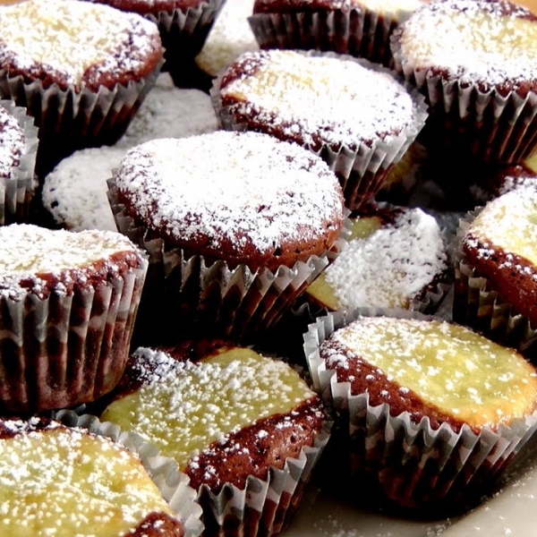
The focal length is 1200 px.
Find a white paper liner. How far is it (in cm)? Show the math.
Location: (217, 283)
Opposite edges: (119, 229), (291, 304)
Size in pixels = sqrt((291 - 119)**2 + (304 - 229)**2) = 188 px
Real size ~ 3.7 cm
Depth = focal length * real size / size in pixels = 1200 * 3.7 / 188 = 23.6 cm
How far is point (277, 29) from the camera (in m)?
0.30
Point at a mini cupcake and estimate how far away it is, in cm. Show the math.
Location: (227, 225)
Opposite edges: (113, 211), (336, 240)
Size in pixels = sqrt((336 - 113)**2 + (240 - 211)**2) = 225 px
Real size ~ 4.5 cm
Depth = focal length * real size / size in pixels = 1200 * 4.5 / 225 = 24.0 cm
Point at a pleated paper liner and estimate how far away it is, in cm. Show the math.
Location: (343, 157)
Opposite edges: (212, 100), (398, 159)
Size in pixels = sqrt((398 - 212)**2 + (159 - 100)**2) = 195 px
Real size ~ 4.4 cm
Depth = focal length * real size / size in pixels = 1200 * 4.4 / 195 = 27.1 cm
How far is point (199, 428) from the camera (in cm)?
21.5
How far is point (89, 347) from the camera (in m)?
0.22
